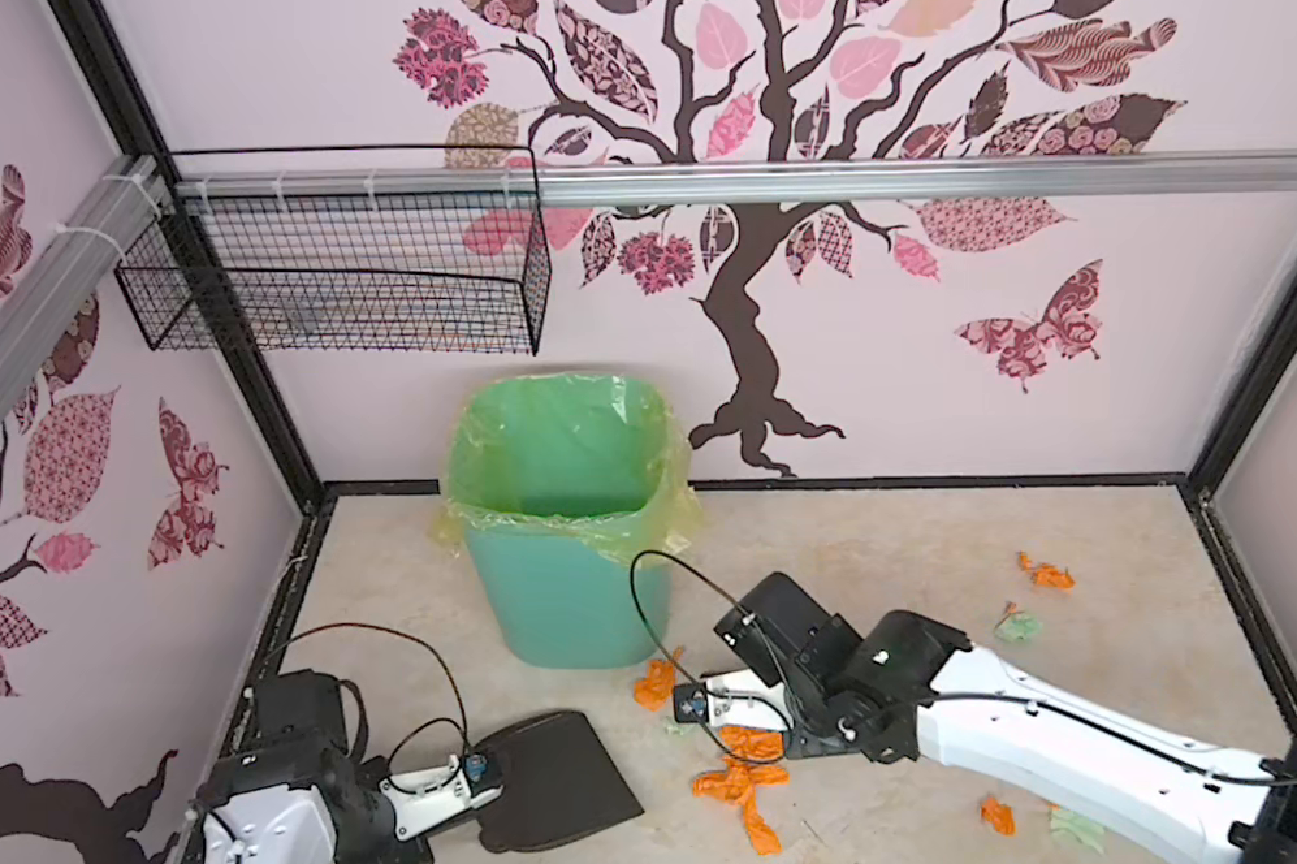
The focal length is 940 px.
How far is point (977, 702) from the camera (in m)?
0.543
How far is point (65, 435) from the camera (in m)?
0.817
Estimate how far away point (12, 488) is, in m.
0.750
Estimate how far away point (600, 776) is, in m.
0.932
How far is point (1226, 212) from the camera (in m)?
1.011
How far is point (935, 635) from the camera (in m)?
0.588
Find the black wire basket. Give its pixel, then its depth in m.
(467, 273), 0.819 m
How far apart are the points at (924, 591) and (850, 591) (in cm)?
8.9
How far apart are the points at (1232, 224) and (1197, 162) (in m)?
0.114
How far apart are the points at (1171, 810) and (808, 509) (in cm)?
77.4
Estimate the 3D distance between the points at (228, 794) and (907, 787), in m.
0.632
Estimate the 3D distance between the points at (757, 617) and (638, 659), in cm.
44.5
